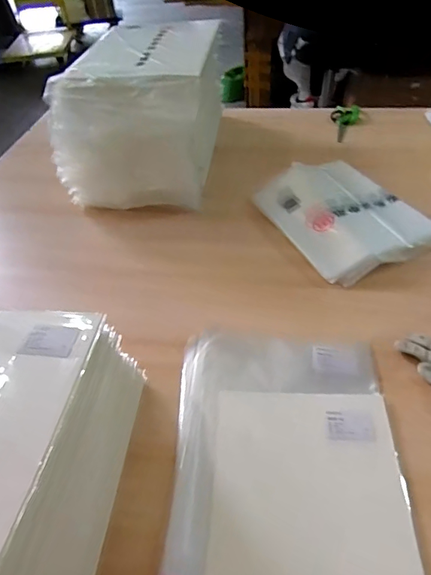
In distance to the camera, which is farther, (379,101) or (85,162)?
(379,101)

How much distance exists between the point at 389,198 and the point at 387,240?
0.432ft

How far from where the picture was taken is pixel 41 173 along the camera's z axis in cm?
109.0

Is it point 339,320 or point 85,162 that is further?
point 85,162

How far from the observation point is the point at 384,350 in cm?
61.5

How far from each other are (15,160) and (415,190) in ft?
2.997

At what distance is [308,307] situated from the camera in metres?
0.682

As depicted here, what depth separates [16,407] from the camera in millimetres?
403

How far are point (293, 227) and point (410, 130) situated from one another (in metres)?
0.496

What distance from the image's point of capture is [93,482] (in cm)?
46.7

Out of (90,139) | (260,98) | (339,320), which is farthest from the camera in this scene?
(260,98)

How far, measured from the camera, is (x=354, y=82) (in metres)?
2.174

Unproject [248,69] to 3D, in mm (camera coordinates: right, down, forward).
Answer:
(183, -1198, 2415)

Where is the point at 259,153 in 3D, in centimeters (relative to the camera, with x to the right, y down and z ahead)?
(10.4, -31.9, 104.1)

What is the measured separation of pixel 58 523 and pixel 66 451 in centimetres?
6.1

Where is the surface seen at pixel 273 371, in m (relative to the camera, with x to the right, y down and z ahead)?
(0.079, 0.115, 0.599)

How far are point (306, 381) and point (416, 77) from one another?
1966mm

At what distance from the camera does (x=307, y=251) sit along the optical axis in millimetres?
770

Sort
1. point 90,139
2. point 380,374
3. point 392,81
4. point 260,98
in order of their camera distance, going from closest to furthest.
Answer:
point 380,374, point 90,139, point 392,81, point 260,98

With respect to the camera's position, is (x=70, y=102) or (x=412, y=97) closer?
(x=70, y=102)

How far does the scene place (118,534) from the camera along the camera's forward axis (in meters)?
0.475

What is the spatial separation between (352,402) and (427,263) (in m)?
0.293

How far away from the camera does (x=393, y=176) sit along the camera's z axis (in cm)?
92.0
